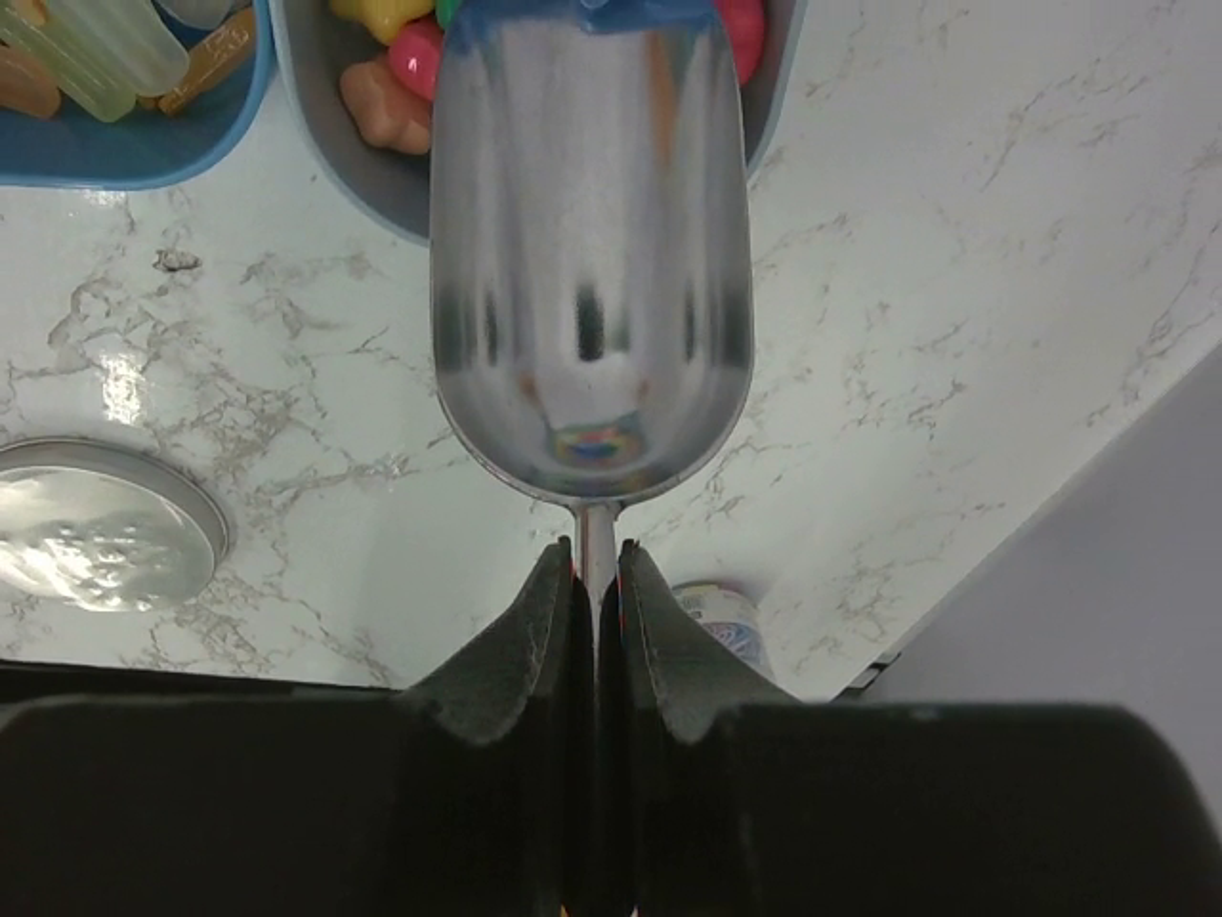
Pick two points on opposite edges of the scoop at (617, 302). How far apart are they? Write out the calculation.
True span: about 5.4 cm
Edges: (432, 302), (751, 302)
Apparent span = 751 - 432 = 319 px
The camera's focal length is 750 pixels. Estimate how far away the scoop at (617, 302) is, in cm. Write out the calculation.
Depth = focal length * true span / apparent span = 750 * 5.4 / 319 = 12.7 cm
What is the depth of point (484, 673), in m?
0.083
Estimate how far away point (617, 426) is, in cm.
12.2
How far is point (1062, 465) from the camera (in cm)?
32.2
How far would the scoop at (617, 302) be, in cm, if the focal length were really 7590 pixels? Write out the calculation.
Depth = focal length * true span / apparent span = 7590 * 5.4 / 319 = 128.5 cm
